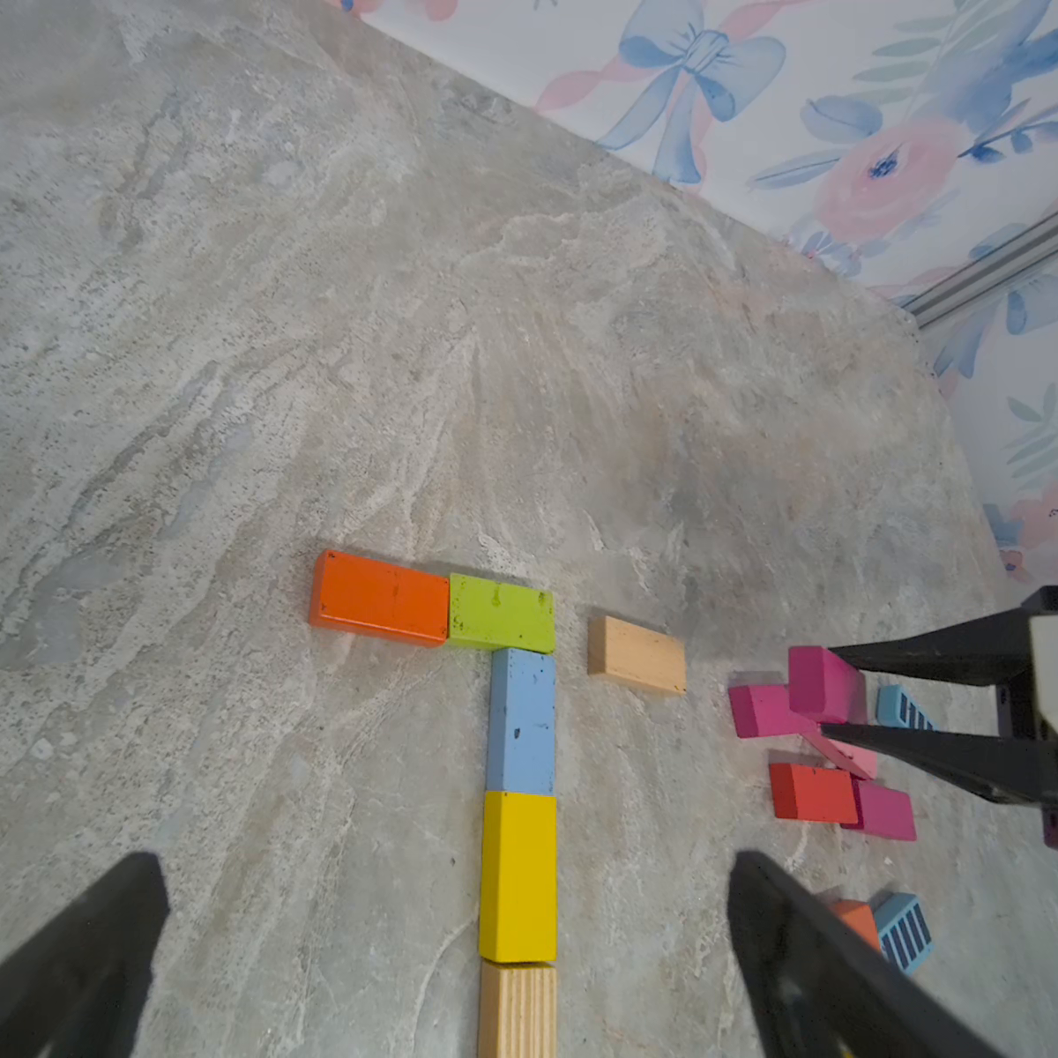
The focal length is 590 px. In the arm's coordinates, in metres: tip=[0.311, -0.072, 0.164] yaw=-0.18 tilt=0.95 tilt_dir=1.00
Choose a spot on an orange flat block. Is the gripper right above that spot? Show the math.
Orange flat block: pixel (380, 596)
Spot straight below the gripper: (256, 832)
Gap right in the picture ≈ 0.039 m
Gap up in the picture ≈ 0.086 m
Picture right, in the arm's axes = (cos(yaw), sin(yaw)) = (cos(-0.18), sin(-0.18)) = (0.984, -0.179)
Picture up, in the arm's axes = (-sin(yaw), cos(yaw)) = (0.179, 0.984)
Move = gap right · picture right + gap up · picture up = 0.039 · (0.984, -0.179) + 0.086 · (0.179, 0.984) = (0.054, 0.078) m
Goal = tip + move = (0.311, -0.072) + (0.054, 0.078) = (0.365, 0.006) m
Distance to move = √(0.054² + 0.078²) = 0.095 m
Lined up (within 0.02 m)? 0.095 ≥ 0.02, so no
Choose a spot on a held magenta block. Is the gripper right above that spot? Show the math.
Held magenta block: pixel (819, 681)
Spot straight below the gripper: (256, 832)
Gap right in the picture ≈ 0.229 m
Gap up in the picture ≈ 0.056 m
Picture right, in the arm's axes = (cos(yaw), sin(yaw)) = (cos(-0.18), sin(-0.18)) = (0.984, -0.179)
Picture up, in the arm's axes = (-sin(yaw), cos(yaw)) = (0.179, 0.984)
Move = gap right · picture right + gap up · picture up = 0.229 · (0.984, -0.179) + 0.056 · (0.179, 0.984) = (0.235, 0.014) m
Goal = tip + move = (0.311, -0.072) + (0.235, 0.014) = (0.546, -0.058) m
Distance to move = √(0.235² + 0.014²) = 0.235 m
Lined up (within 0.02 m)? 0.235 ≥ 0.02, so no
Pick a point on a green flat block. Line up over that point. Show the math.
Green flat block: pixel (502, 615)
Spot straight below the gripper: (256, 832)
Gap right in the picture ≈ 0.100 m
Gap up in the picture ≈ 0.085 m
Picture right, in the arm's axes = (cos(yaw), sin(yaw)) = (cos(-0.18), sin(-0.18)) = (0.984, -0.179)
Picture up, in the arm's axes = (-sin(yaw), cos(yaw)) = (0.179, 0.984)
Move = gap right · picture right + gap up · picture up = 0.100 · (0.984, -0.179) + 0.085 · (0.179, 0.984) = (0.114, 0.066) m
Goal = tip + move = (0.311, -0.072) + (0.114, 0.066) = (0.425, -0.006) m
Distance to move = √(0.114² + 0.066²) = 0.132 m
Lined up before moving (within 0.02 m)? 0.132 ≥ 0.02, so no
